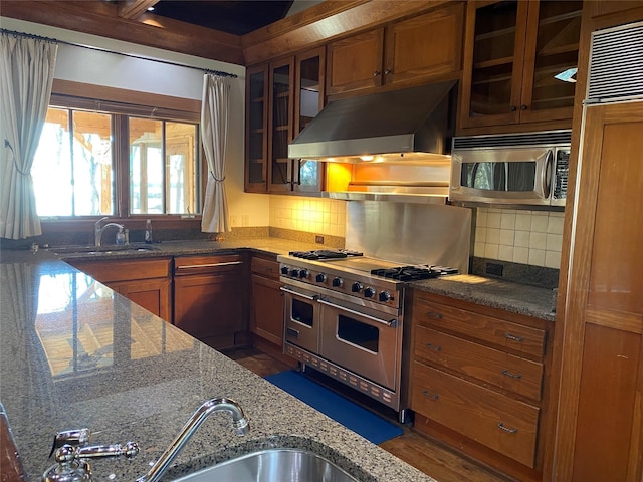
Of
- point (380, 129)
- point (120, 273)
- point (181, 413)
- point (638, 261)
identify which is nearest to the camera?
point (181, 413)

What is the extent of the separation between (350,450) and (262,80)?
4.07 metres

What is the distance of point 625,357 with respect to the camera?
1932 mm

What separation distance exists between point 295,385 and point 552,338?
1919 mm

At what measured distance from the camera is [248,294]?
4.36 meters

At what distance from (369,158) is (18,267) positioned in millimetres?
2356

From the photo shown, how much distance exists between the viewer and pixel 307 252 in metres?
3.88

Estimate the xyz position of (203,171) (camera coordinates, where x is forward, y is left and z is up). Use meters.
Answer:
(4.65, 1.12, 0.66)

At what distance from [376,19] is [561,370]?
8.13 feet

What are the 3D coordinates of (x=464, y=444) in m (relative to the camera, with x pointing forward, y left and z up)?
(2.73, -0.80, -1.13)

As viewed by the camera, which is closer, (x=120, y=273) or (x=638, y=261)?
(x=638, y=261)

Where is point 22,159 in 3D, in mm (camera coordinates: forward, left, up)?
(3576, 2179, 597)

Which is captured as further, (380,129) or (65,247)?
(65,247)

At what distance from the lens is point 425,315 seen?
2840mm

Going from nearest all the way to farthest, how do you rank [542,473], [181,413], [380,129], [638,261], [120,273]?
[181,413], [638,261], [542,473], [380,129], [120,273]

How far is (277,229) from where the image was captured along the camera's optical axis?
4.99 metres

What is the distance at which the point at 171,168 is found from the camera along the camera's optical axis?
4520 mm

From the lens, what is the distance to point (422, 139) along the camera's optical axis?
2.82 m

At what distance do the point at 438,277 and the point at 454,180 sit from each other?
0.62 meters

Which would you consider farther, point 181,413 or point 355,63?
point 355,63

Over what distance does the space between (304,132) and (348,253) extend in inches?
39.6

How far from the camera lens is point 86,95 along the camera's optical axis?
3.92 meters

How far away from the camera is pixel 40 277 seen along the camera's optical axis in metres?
2.65
